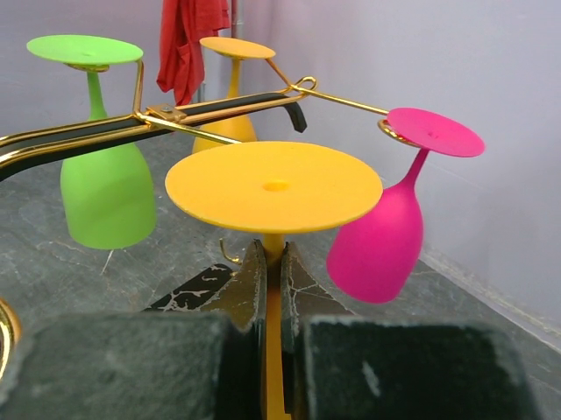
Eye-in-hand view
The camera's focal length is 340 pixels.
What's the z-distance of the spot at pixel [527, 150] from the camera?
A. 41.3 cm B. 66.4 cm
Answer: A
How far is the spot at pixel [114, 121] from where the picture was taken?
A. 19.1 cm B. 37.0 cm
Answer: A
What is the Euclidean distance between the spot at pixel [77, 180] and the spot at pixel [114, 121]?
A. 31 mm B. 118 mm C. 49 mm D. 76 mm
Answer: B
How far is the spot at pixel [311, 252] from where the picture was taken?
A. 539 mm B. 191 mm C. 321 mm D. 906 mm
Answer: A
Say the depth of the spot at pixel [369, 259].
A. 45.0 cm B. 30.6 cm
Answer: B
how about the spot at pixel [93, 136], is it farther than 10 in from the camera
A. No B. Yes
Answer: A
